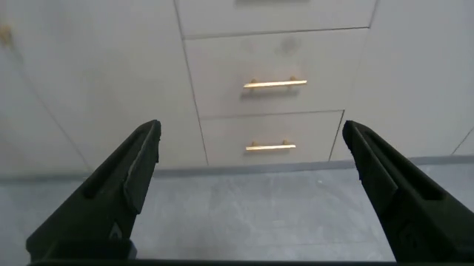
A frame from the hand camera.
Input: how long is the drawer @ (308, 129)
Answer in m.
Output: 0.406
